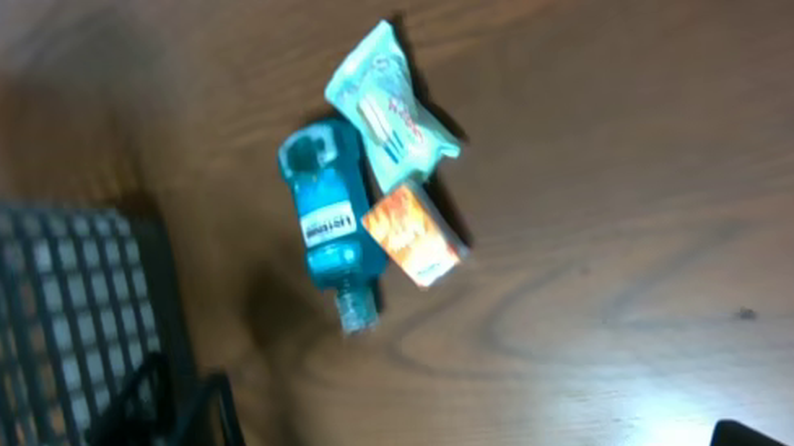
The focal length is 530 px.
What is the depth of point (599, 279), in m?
0.38
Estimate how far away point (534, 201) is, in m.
0.39
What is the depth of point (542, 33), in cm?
37.1
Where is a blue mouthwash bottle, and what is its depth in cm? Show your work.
Position in the image: (321, 153)
Opposite edges: (314, 124), (359, 331)
Size in pixels = sqrt((359 - 314)**2 + (331 - 124)**2) = 212 px
Actual size ~ 17.4 cm
Depth = focal length * actual size / size in pixels = 530 * 17.4 / 212 = 43.5 cm
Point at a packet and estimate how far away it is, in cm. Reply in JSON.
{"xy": [407, 140], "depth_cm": 39.0}
